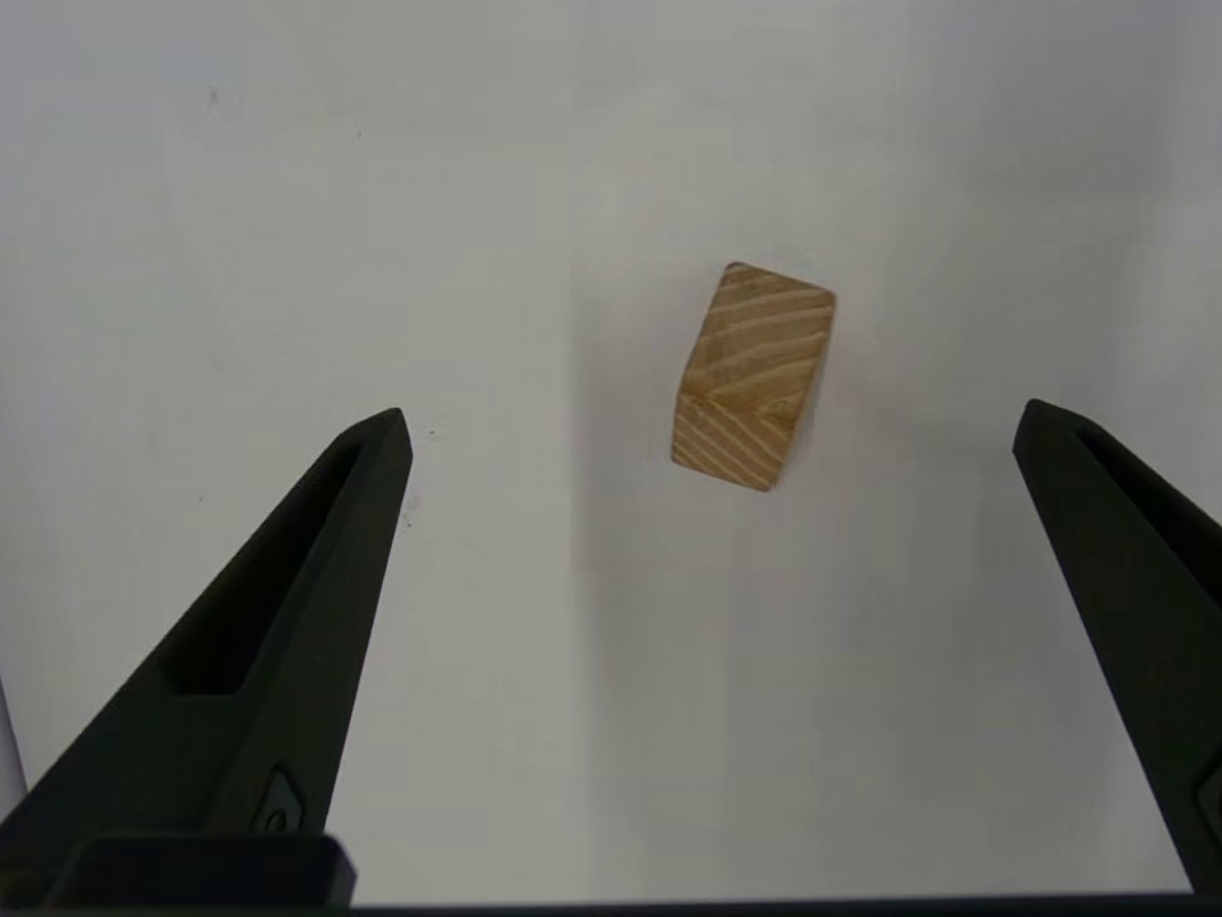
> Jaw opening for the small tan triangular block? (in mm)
25 millimeters
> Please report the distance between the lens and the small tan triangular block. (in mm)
171 millimeters
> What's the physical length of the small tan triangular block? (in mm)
46 millimeters
